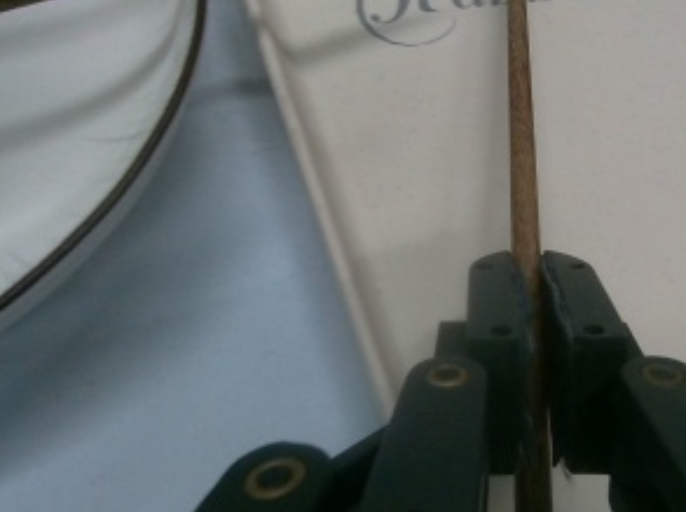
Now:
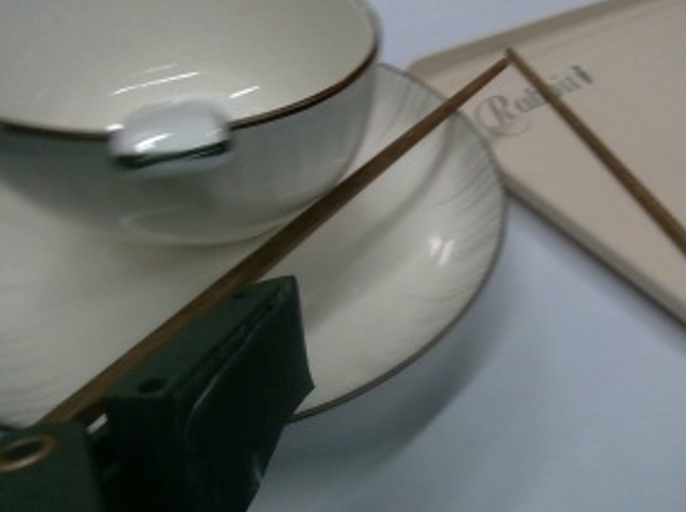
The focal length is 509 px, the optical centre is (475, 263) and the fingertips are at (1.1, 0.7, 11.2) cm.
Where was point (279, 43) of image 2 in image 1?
out of view
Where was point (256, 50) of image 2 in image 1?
out of view
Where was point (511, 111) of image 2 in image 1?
out of view
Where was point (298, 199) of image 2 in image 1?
out of view
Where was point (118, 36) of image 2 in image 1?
out of view
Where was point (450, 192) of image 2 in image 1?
[132, 127]
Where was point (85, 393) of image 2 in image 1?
out of view
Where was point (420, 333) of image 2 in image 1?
out of view
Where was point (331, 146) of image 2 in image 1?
out of view
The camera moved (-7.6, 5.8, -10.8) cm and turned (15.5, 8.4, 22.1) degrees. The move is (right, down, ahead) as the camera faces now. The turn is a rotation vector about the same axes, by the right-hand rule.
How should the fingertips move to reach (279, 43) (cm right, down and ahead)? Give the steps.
In image 1: out of view, so can't triangulate
Depth by eye: about 17.9 cm
Right of the camera = (x - centre x) * depth / focal length = (279 - 475) * 17.9 / 509 = -6.9 cm
Down from the camera = (y - centre y) * depth / focal length = (43 - 263) * 17.9 / 509 = -7.7 cm
From the fingertips = (right, down, depth) - fingertips = (-6.9, -7.7, 17.9) - (1.1, 0.7, 11.2) = (-8.0, -8.4, 6.7) cm
Between the fingers? no
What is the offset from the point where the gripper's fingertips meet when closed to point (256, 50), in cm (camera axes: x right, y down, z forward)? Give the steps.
In image 1: out of view, so can't triangulate
Depth by eye: about 18.1 cm
Right of the camera: about -7.9 cm
Down from the camera: about -7.7 cm
From the fingertips = (right, down, depth) - fingertips = (-7.9, -7.7, 18.1) - (1.1, 0.7, 11.2) = (-9.0, -8.4, 6.9) cm
Between the fingers? no
